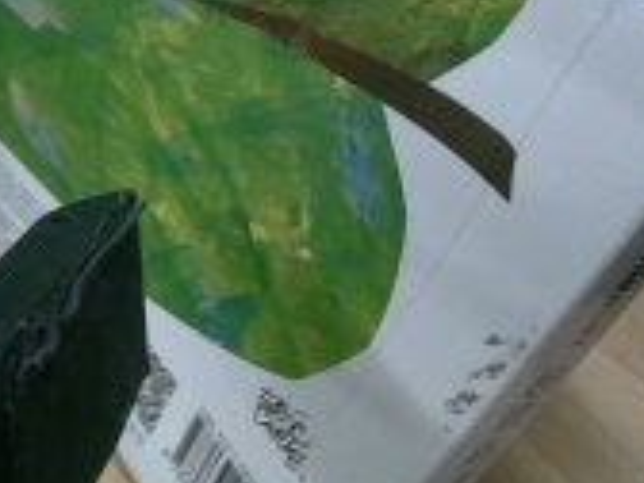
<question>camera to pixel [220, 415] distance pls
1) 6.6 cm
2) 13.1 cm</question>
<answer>2</answer>
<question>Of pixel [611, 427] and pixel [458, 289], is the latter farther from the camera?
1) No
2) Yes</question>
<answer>1</answer>
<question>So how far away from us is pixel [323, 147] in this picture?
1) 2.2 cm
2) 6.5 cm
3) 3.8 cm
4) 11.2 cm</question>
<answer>4</answer>
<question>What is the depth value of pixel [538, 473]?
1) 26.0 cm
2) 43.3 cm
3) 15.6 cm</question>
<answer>3</answer>
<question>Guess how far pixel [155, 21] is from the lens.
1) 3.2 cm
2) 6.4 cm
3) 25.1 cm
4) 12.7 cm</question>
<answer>4</answer>
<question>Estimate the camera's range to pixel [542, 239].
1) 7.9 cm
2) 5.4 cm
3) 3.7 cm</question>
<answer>1</answer>
